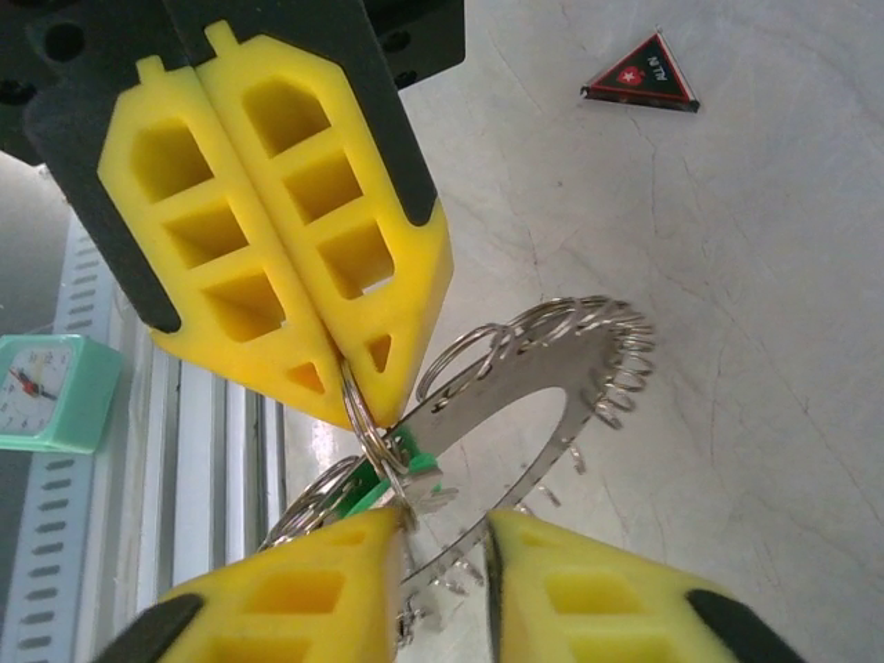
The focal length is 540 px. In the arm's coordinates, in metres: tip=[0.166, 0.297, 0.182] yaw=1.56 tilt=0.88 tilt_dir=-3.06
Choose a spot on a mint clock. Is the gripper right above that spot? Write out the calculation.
Mint clock: pixel (57, 379)
Going straight down, the gripper lands at: (487, 559)
Error right in the image: about -0.225 m
Error up in the image: about 0.091 m
Image right, in the arm's axes = (cos(yaw), sin(yaw)) = (cos(1.56), sin(1.56)) = (0.011, 1.000)
Image up, in the arm's axes = (-sin(yaw), cos(yaw)) = (-1.000, 0.011)
Move = error right * image right + error up * image up = -0.225 * (0.011, 1.000) + 0.091 * (-1.000, 0.011) = (-0.093, -0.224) m
Goal = tip + move = (0.166, 0.297) + (-0.093, -0.224) = (0.073, 0.073) m
Distance to move = sqrt((-0.093)^2 + (-0.224)^2) = 0.243 m
Lined up (within 0.02 m)? 0.243 >= 0.02, so no
